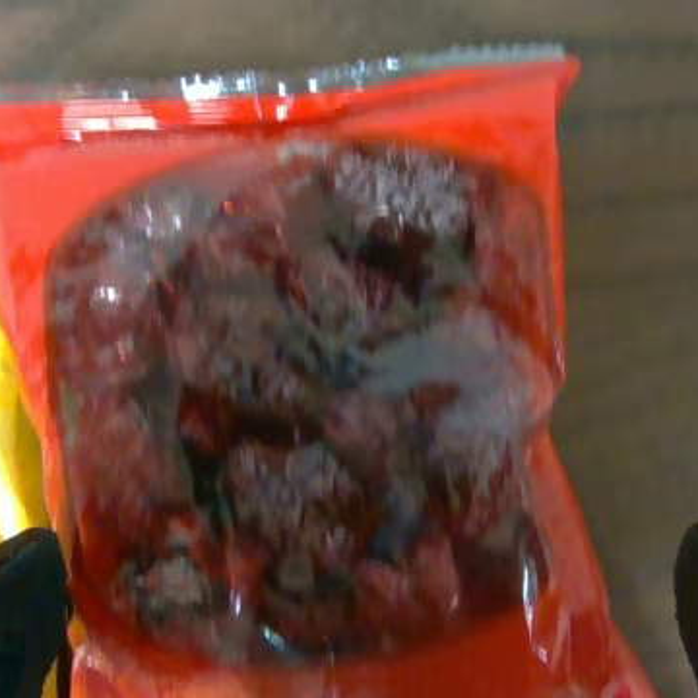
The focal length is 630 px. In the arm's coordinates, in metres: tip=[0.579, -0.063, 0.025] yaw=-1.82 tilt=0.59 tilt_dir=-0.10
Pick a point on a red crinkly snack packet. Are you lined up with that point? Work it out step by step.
Red crinkly snack packet: pixel (309, 388)
Where the gripper would land: (359, 576)
Error right in the picture ~ -0.008 m
Error up in the picture ~ 0.028 m
Picture right, in the arm's axes = (cos(yaw), sin(yaw)) = (cos(-1.82), sin(-1.82)) = (-0.247, -0.969)
Picture up, in the arm's axes = (-sin(yaw), cos(yaw)) = (0.969, -0.247)
Move = error right * picture right + error up * picture up = -0.008 * (-0.247, -0.969) + 0.028 * (0.969, -0.247) = (0.029, 0.001) m
Goal = tip + move = (0.579, -0.063) + (0.029, 0.001) = (0.608, -0.062) m
Distance to move = sqrt(0.029**2 + 0.001**2) = 0.029 m
Lined up (within 0.02 m)? 0.029 >= 0.02, so no
